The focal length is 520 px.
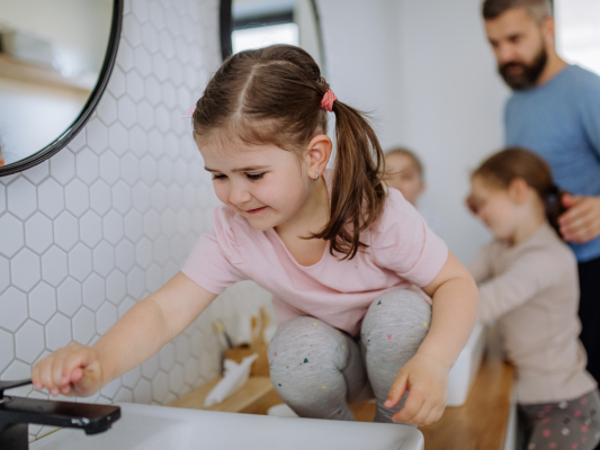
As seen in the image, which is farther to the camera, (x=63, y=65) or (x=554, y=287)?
(x=554, y=287)

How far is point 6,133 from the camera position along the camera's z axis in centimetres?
65

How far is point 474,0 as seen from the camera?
7.53 feet

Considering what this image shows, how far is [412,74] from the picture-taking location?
7.99 ft

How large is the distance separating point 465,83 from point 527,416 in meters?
1.51

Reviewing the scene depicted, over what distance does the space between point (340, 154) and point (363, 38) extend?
142cm

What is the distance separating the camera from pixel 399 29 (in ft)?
8.04

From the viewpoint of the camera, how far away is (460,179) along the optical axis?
237cm

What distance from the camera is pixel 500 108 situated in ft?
7.51

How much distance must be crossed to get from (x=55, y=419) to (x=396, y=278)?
547 mm

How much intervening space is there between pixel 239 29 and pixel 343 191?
1.99 ft

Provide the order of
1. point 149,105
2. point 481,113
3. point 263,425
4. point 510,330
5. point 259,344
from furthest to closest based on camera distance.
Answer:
point 481,113
point 510,330
point 259,344
point 149,105
point 263,425

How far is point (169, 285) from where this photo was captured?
0.76m

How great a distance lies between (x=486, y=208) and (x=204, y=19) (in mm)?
954

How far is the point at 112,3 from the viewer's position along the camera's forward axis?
31.9 inches

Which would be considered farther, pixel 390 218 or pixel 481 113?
pixel 481 113

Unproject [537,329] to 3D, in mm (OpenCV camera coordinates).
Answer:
(633, 277, 1386)

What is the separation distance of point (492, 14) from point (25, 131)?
57.9 inches

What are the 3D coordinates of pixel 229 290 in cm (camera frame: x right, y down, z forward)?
(-17, 15, 120)

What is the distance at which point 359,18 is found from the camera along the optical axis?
6.45 feet

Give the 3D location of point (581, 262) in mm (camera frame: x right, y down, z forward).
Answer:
(788, 106, 1459)

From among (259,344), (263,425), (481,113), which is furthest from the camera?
(481,113)

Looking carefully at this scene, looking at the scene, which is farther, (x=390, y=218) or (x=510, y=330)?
(x=510, y=330)
